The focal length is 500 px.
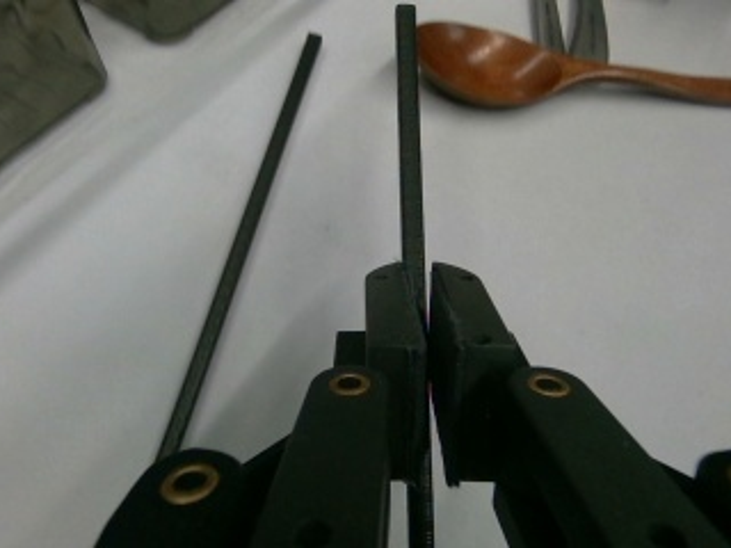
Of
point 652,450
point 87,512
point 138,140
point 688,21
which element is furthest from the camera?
point 688,21

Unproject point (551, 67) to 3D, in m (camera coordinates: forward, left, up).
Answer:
(0.200, -0.076, 0.084)

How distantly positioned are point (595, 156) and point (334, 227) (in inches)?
4.35

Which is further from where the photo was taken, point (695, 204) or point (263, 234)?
point (695, 204)

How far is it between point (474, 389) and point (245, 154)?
132 millimetres

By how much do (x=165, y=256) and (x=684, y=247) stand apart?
0.594 ft

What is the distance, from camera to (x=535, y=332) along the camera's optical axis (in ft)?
0.514

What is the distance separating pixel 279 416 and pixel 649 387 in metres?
0.113

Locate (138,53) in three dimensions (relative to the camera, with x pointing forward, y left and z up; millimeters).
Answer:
(195, 89, 86)

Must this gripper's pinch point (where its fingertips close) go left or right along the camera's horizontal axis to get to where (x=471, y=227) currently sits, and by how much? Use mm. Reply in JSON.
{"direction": "right", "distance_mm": 25}

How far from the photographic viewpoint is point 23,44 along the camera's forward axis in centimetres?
15.0

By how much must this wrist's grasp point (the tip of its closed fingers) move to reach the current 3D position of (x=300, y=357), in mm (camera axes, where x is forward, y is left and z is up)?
(32, 31, -17)

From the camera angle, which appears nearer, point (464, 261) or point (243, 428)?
point (243, 428)

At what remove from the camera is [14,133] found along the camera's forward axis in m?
0.161

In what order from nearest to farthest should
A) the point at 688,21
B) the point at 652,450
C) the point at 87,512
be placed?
the point at 87,512 → the point at 652,450 → the point at 688,21

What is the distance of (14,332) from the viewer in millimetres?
140

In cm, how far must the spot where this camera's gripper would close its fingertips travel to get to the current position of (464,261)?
5.9

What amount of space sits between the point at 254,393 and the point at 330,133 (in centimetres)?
10.0

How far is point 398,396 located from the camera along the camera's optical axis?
7.7cm

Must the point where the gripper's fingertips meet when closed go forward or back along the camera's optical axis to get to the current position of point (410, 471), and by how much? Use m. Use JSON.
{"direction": "back", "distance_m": 0.033}

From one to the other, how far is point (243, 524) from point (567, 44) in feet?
0.793

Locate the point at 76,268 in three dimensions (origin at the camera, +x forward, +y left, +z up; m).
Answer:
(0.151, 0.087, 0.002)

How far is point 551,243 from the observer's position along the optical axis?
0.569 ft

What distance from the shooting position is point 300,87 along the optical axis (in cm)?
19.4

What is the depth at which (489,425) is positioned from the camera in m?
0.077

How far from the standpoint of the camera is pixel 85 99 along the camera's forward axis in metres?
0.180

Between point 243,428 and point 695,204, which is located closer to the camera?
point 243,428
